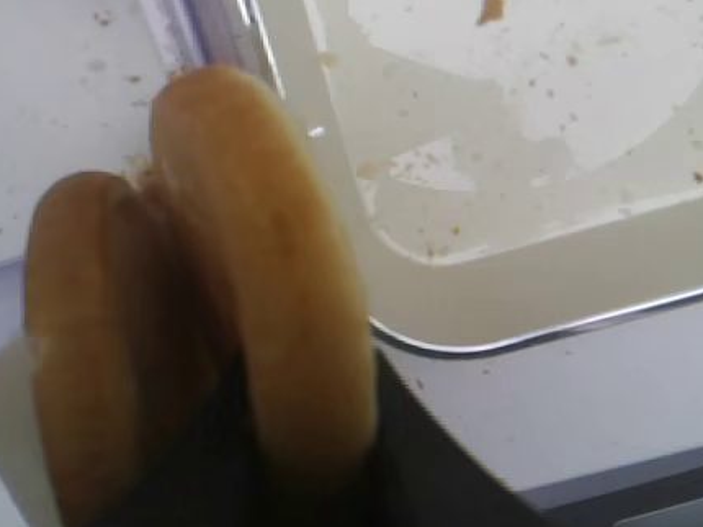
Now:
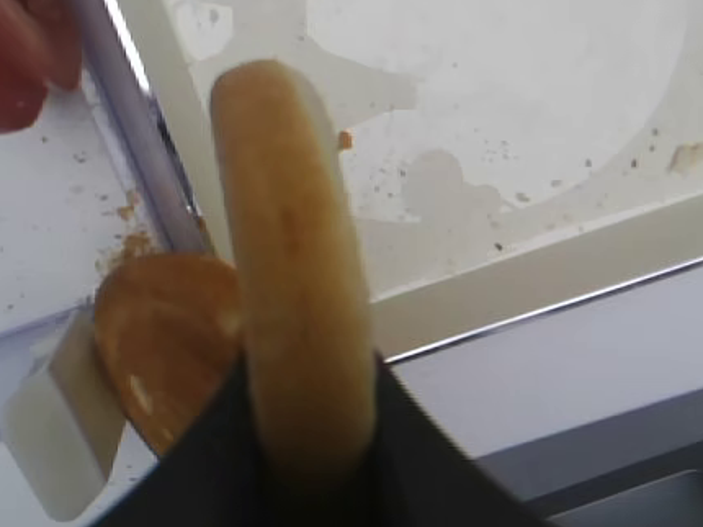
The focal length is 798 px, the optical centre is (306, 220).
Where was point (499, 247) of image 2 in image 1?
[696, 178]
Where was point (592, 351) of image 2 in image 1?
out of view
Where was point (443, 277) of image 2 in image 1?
[611, 217]
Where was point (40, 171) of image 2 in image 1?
[43, 34]
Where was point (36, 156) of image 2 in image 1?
[39, 12]
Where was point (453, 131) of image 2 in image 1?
[654, 0]
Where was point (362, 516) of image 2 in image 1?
on the gripper
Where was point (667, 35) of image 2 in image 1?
out of view
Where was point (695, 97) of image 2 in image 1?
out of view
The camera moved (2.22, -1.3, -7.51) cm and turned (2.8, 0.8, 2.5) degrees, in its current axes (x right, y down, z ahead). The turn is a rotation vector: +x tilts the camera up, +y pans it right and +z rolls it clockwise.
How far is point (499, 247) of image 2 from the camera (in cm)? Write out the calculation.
In image 1: (696, 178)
Lens distortion: small
Without the rotation = (696, 178) rotated by (-2.8, -0.8, -2.5) degrees = (680, 201)
Parallax in x = 680 − 499 = 181 px
Pixels from centre = 680 − 306 = 374 px
Depth = (focal length × move right − pixels from centre × move ahead) / parallax = (798 × 2.22 − 374 × (-7.51)) / 181 = (1771.56 − (-2808.74)) / 181 = 4580.3 / 181 = 25.3 cm
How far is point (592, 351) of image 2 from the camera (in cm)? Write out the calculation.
In image 1: out of view, so can't triangulate
Estimated depth ≈ 27.2 cm
